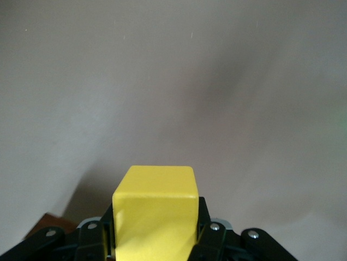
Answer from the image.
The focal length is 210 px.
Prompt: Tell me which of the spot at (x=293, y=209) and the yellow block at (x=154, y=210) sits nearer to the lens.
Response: yellow block at (x=154, y=210)

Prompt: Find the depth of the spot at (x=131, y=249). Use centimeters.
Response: 12.0

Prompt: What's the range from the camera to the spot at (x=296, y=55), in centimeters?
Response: 49.2

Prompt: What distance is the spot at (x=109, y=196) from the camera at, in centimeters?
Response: 49.9

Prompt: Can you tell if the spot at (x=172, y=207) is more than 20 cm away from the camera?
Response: No.

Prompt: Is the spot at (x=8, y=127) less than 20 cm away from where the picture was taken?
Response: No.

